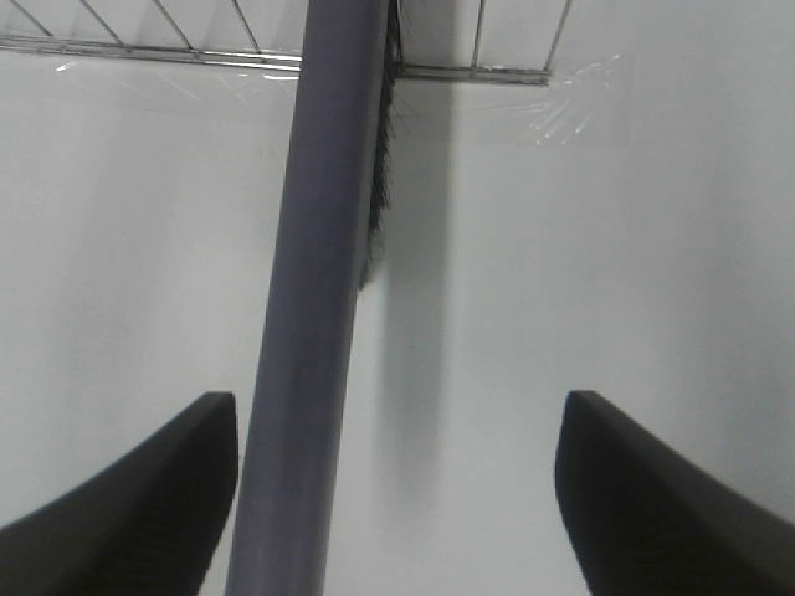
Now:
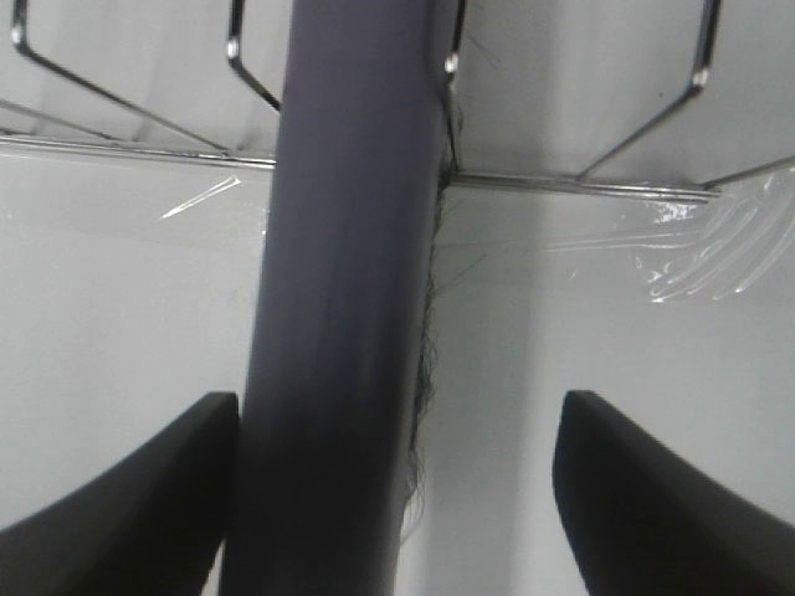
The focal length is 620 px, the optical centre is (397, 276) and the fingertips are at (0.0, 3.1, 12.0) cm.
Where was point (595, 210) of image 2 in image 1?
[484, 90]
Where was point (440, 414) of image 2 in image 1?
[394, 224]
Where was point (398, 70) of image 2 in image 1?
out of view
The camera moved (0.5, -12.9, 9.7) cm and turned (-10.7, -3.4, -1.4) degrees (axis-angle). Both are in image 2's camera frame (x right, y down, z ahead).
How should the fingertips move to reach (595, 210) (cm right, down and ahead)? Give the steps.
In image 1: (484, 90)
Lens distortion: small
Corrected for the turn = (484, 90) rotated by (10.7, 3.4, 1.4) degrees = (537, -45)
Shift in y = -45 - 210 = -255 px
Pixels from centre = -45 - 276 = -321 px
Depth = (focal length * move down - pixels from centre * move ahead) / shift = (620 * (-12.9) - (-321) * 9.7) / (-255) = (-7998 - (-3113.7)) / (-255) = -4884.3 / (-255) = 19.2 cm
Right of the camera = (x - centre x) * depth / focal length = (595 - 397) * 19.2 / 620 = 6.1 cm
Down from the camera = (y - centre y) * depth / focal length = (210 - 276) * 19.2 / 620 = -2.0 cm
Offset = (right, down, depth) - fingertips = (6.1, -2.0, 19.2) - (0.0, 3.1, 12.0) = (6.1, -5.1, 7.2) cm
Between the fingers? no
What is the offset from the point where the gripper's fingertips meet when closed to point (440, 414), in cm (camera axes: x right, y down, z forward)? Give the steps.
In image 1: (394, 224)
Lens distortion: small
Corrected for the turn = (394, 224) rotated by (10.7, 3.4, 1.4) degrees = (434, 104)
Shift in y = 104 - 414 = -310 px
Pixels from centre = 104 - 276 = -172 px
Depth = (focal length * move down - pixels from centre * move ahead) / shift = (620 * (-12.9) - (-172) * 9.7) / (-310) = (-7998 - (-1668.4)) / (-310) = -6329.6 / (-310) = 20.4 cm
Right of the camera = (x - centre x) * depth / focal length = (440 - 397) * 20.4 / 620 = 1.4 cm
Down from the camera = (y - centre y) * depth / focal length = (414 - 276) * 20.4 / 620 = 4.5 cm
Offset = (right, down, depth) - fingertips = (1.4, 4.5, 20.4) - (0.0, 3.1, 12.0) = (1.4, 1.4, 8.4) cm
Between the fingers? no
